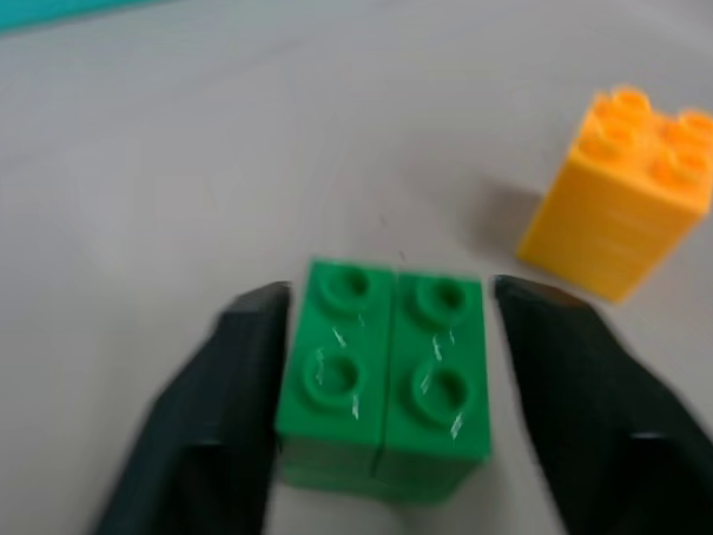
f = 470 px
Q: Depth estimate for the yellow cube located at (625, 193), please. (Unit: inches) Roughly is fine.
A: 4 in
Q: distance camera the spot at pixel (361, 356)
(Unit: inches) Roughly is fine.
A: 3 in
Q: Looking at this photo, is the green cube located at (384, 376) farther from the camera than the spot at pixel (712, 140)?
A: no
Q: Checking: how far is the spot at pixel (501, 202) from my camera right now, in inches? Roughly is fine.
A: 6 in
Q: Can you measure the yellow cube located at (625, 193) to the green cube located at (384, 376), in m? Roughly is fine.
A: 0.07 m
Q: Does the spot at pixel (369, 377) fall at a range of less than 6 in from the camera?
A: yes
